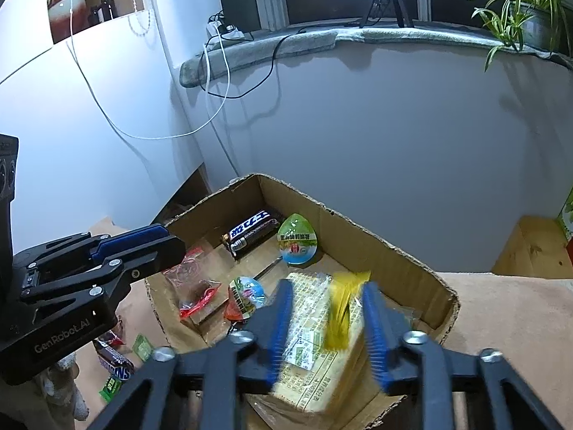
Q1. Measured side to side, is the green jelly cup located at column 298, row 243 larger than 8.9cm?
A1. No.

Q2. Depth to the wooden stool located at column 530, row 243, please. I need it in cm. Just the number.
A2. 53

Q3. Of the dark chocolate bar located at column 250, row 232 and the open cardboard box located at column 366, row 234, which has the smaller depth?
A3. open cardboard box

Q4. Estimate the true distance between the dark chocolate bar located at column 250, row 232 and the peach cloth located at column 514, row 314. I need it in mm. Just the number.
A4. 289

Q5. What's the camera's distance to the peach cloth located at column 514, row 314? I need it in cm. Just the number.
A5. 19

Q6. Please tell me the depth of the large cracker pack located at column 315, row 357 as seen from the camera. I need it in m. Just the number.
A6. 0.16

